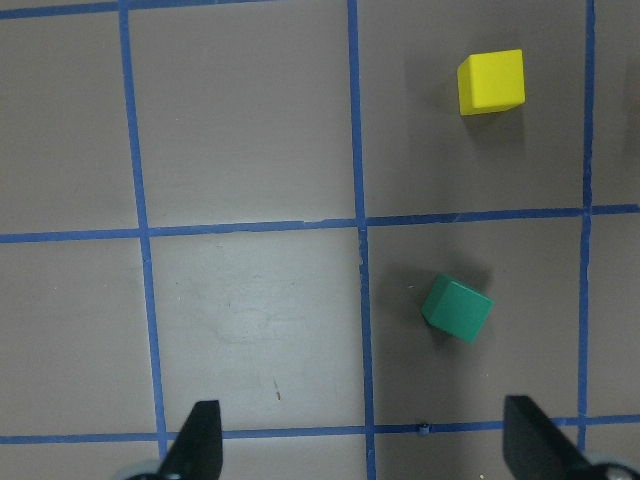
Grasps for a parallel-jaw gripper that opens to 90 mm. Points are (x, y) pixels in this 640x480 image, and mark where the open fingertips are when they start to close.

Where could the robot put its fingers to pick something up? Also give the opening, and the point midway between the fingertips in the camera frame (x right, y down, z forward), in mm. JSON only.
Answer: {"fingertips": [[434, 329], [466, 276]], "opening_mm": 66, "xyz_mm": [134, 68, 492]}

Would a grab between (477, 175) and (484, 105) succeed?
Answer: No

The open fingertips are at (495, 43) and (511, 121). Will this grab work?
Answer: Yes

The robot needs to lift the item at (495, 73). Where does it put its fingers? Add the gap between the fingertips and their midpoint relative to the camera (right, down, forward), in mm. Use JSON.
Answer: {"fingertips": [[483, 44], [484, 126]], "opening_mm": 80, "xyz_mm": [160, -154, 464]}

